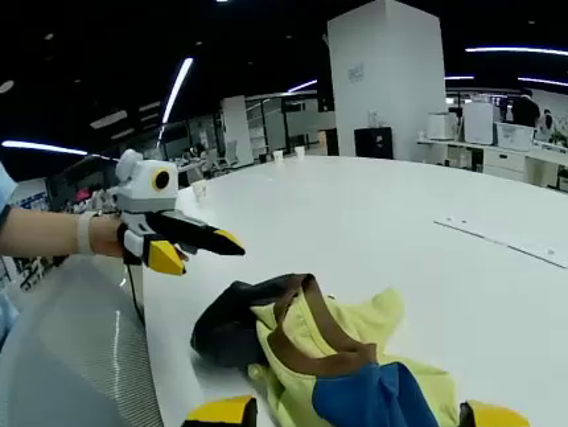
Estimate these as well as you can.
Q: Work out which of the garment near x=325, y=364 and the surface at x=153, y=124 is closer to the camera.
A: the garment near x=325, y=364
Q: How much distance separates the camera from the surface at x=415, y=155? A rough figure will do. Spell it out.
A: two hundred seventy-six centimetres
